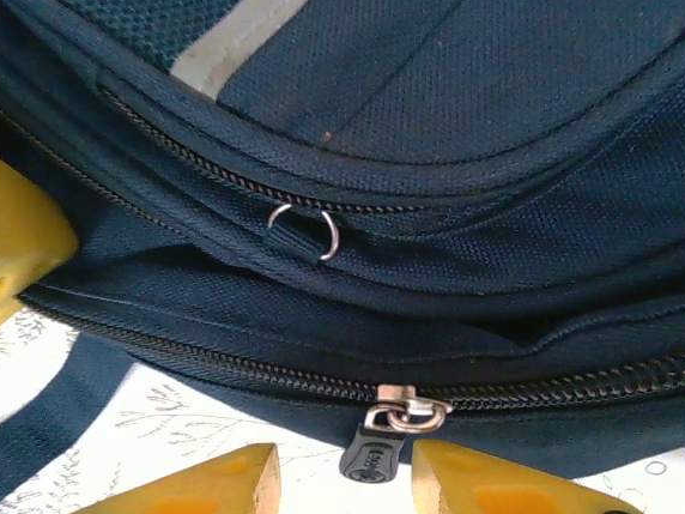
(1) If the gripper and the strap at (16, 449) were listed in the camera's left-to-right order, would the strap at (16, 449) come last?
A) yes
B) no
Solution: B
(2) Suppose a caption reads 'the strap at (16, 449) appears on the right side of the zipper track at (676, 372)'. Is the caption in error?
A) yes
B) no
Solution: A
(3) If the strap at (16, 449) and the zipper track at (676, 372) swapped places, would the strap at (16, 449) end up closer to the camera than it is now?
A) yes
B) no
Solution: A
(4) Comparing closeness to the camera, which of these claims is accurate: the zipper track at (676, 372) is nearer or the strap at (16, 449) is nearer?
A) the zipper track is nearer
B) the strap is nearer
Solution: A
